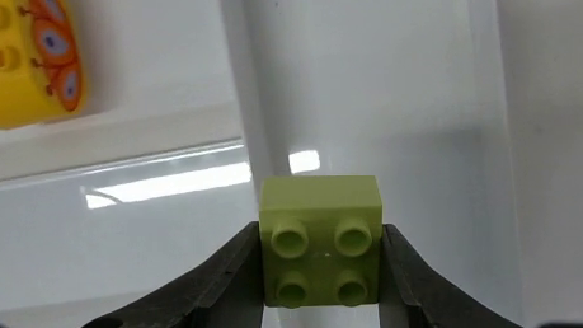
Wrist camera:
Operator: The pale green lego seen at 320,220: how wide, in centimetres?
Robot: 3.0
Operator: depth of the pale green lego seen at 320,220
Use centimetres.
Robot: 12.6
